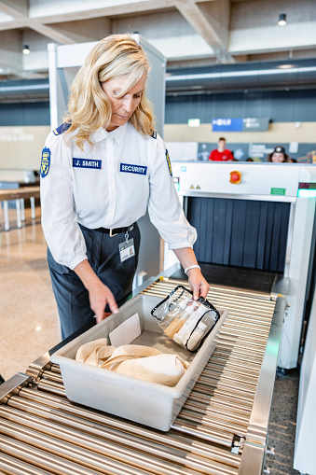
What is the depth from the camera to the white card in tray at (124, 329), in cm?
104.6
